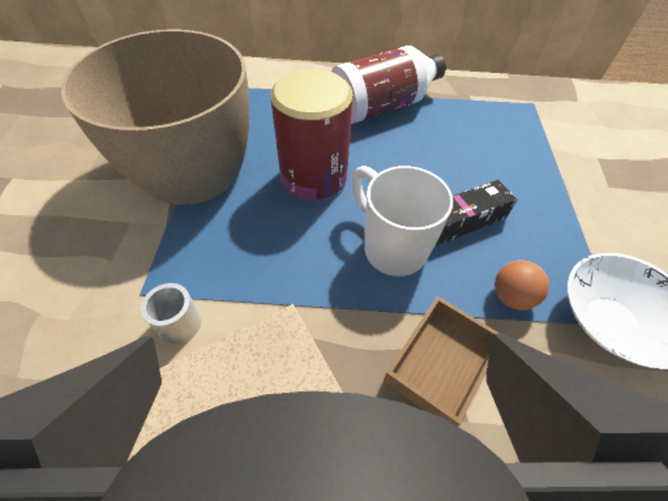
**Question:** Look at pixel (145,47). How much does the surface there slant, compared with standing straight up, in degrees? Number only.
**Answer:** 2

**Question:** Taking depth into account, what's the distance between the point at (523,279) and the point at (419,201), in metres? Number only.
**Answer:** 0.113

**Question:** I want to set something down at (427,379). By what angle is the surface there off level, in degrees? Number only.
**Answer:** 0

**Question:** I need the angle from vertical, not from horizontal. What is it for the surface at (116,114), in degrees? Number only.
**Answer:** 11

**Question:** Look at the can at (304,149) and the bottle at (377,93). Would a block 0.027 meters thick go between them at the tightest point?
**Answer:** yes

